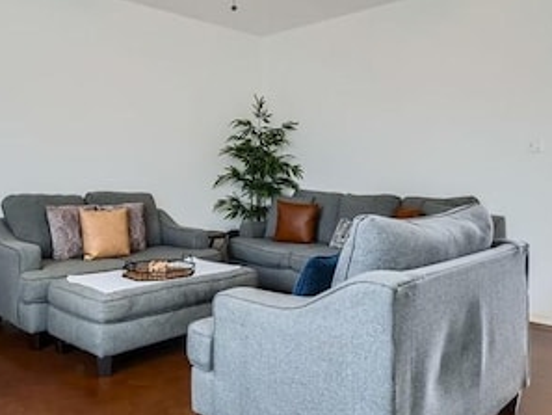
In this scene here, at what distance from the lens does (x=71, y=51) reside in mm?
4210

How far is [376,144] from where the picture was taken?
4916mm

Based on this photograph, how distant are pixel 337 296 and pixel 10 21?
11.8ft

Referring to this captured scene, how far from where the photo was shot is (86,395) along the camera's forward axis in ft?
8.57

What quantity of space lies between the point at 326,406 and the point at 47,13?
3796mm

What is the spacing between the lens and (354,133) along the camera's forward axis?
509 cm

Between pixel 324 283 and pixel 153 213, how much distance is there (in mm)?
2877

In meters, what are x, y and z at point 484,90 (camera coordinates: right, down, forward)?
(1.67, -0.95, 4.15)

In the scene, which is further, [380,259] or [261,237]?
[261,237]

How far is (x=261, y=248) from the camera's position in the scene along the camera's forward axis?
4565mm

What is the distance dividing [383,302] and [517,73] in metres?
3.19

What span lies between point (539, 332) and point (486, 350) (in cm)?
204

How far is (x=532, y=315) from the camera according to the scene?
399cm

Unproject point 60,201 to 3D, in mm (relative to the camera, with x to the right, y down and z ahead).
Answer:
(-1681, -52, 3984)

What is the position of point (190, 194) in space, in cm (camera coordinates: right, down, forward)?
(-87, -14, 521)

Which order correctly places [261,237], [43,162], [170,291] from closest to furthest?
[170,291] → [43,162] → [261,237]

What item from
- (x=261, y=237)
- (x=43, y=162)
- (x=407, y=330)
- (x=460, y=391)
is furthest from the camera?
(x=261, y=237)

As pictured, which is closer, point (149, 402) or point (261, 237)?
point (149, 402)

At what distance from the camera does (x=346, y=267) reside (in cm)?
176

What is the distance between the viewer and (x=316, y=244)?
4683 mm

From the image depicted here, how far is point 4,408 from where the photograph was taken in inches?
96.3

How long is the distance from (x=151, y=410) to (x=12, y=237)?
1.82 m

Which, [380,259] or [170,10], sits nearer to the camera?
[380,259]
